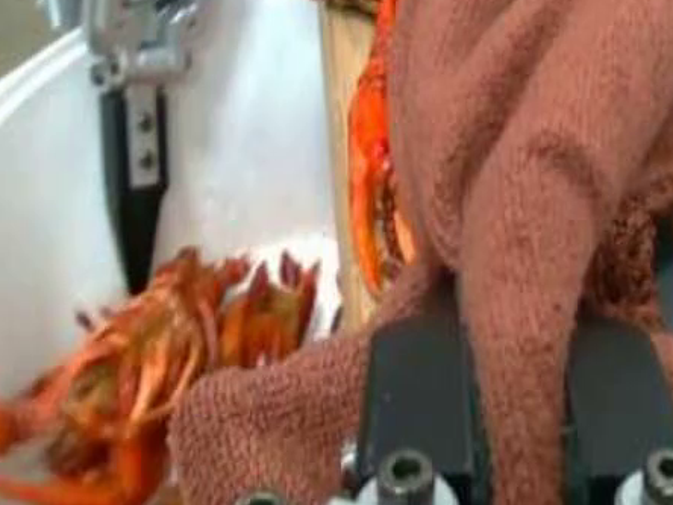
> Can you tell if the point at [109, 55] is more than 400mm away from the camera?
nope
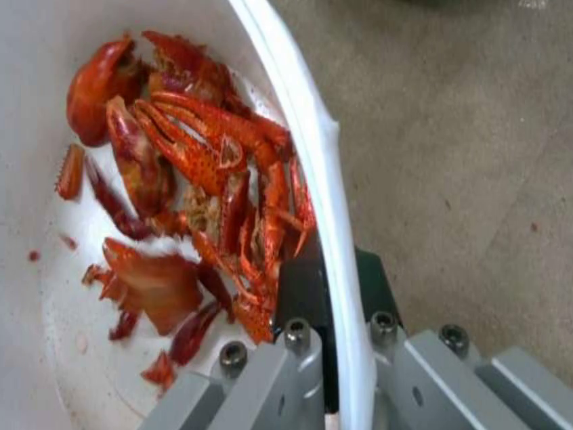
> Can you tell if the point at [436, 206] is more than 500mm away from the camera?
yep
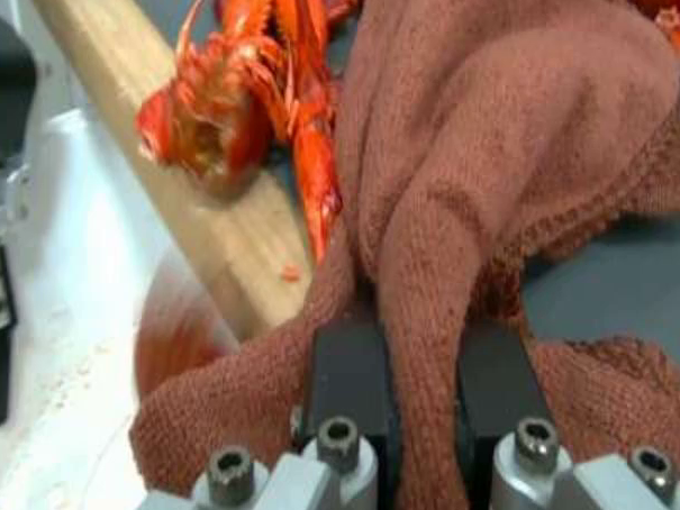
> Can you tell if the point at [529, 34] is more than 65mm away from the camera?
yep
